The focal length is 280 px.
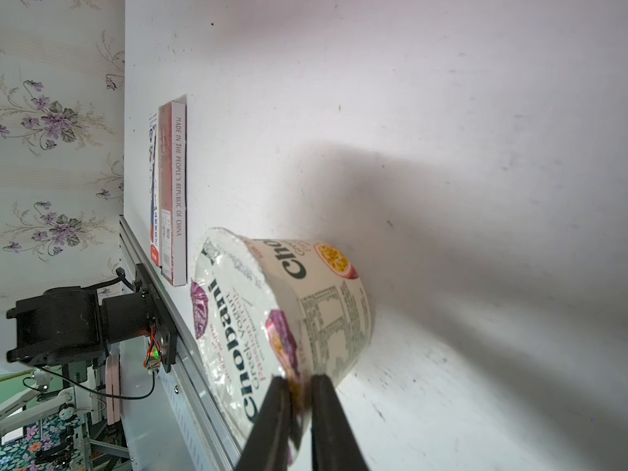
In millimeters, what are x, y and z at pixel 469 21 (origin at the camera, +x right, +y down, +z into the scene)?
(53, -68, 97)

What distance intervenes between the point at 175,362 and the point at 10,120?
1.689 feet

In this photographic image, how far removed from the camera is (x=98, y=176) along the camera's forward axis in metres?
0.571

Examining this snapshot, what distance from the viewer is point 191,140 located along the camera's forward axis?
0.285 m

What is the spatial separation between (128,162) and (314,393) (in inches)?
23.39

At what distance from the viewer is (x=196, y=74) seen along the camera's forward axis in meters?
0.264

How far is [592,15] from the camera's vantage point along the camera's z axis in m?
0.078

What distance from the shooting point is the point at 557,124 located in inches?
3.31

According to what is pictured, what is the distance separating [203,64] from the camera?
0.251m

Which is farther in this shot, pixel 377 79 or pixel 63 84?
pixel 63 84

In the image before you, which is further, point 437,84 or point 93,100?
point 93,100

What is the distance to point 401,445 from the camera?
0.130 meters

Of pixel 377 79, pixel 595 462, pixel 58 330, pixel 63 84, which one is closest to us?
pixel 595 462

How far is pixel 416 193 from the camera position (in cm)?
11.5

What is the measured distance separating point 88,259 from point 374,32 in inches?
29.53

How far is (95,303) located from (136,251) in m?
0.163

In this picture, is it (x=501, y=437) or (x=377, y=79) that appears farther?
(x=377, y=79)

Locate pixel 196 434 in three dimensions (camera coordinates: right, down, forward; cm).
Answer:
(-14.0, 22.0, 31.8)

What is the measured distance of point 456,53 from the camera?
0.330 ft

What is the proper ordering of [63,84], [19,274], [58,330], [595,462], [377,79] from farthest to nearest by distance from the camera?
[19,274], [63,84], [58,330], [377,79], [595,462]

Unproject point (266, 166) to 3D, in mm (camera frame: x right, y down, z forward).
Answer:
(-32, -44, 185)

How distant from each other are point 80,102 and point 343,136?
64.3 cm
